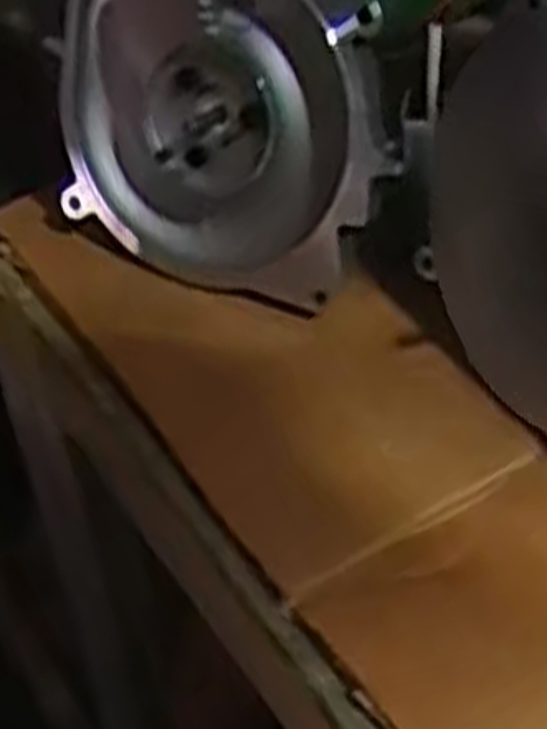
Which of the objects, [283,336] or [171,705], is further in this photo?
[171,705]

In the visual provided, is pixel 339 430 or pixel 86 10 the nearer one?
pixel 339 430

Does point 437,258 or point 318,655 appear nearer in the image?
point 318,655

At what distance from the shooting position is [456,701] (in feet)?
1.18

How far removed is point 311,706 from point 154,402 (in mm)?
143

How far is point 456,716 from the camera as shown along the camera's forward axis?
0.36 m

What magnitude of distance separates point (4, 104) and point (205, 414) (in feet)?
1.42

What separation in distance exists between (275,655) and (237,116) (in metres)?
0.20

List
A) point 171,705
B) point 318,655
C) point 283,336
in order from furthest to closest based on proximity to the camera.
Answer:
point 171,705 > point 283,336 > point 318,655

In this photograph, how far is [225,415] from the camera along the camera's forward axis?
45.5 cm

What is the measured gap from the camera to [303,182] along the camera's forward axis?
0.47 metres

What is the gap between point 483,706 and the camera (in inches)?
14.08

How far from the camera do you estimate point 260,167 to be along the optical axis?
1.549 ft

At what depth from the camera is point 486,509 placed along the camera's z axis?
16.23 inches

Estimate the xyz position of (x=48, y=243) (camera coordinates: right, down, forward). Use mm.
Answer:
(-91, -48, 546)

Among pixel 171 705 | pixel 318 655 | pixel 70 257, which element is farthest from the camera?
pixel 171 705

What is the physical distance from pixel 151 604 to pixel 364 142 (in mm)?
607

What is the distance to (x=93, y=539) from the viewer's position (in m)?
0.95

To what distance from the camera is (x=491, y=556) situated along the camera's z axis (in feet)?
1.31

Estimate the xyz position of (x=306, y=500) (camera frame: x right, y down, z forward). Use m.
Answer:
(0.010, 0.043, 0.417)

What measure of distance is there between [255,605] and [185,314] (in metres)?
0.14

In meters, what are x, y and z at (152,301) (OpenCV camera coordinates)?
(-0.046, -0.023, 0.506)

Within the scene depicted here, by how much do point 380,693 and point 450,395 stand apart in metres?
0.12
